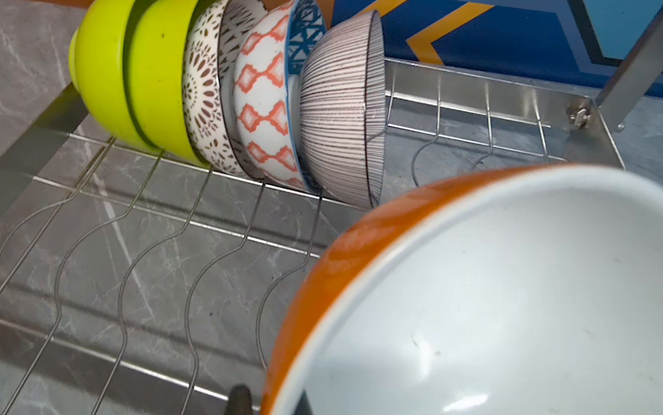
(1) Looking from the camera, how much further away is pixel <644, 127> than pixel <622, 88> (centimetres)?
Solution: 13.0
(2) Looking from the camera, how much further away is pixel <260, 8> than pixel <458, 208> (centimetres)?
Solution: 16.4
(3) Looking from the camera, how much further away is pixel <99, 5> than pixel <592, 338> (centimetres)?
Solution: 9.1
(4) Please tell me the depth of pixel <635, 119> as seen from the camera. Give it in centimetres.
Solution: 44.1
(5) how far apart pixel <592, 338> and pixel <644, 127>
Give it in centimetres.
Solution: 39.4
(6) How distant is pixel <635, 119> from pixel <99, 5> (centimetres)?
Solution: 48.2
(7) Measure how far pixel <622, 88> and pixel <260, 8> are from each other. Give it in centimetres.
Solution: 25.0
